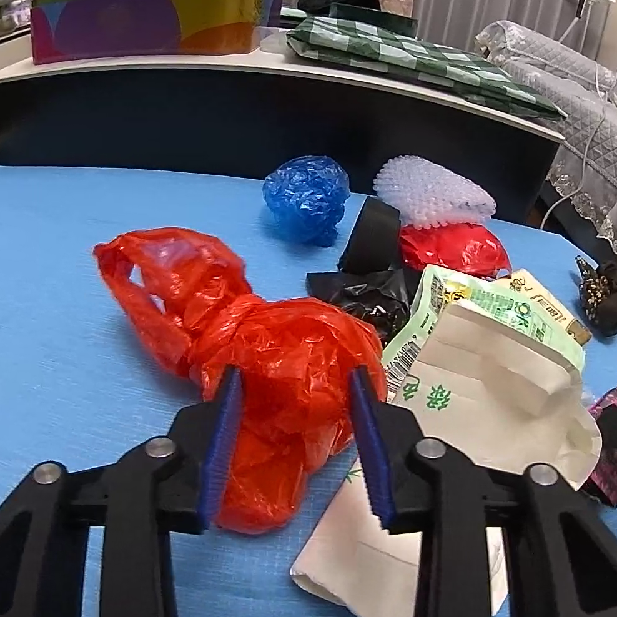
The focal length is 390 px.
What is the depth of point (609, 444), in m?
0.130
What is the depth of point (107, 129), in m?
0.299
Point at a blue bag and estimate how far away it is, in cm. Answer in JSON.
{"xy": [306, 197], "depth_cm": 23.7}
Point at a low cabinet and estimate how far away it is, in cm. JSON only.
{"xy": [235, 115], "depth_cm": 28.9}
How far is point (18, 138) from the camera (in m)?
0.303
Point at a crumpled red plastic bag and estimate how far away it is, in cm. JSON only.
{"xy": [272, 347], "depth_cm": 12.4}
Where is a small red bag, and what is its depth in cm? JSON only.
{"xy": [453, 246], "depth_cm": 23.1}
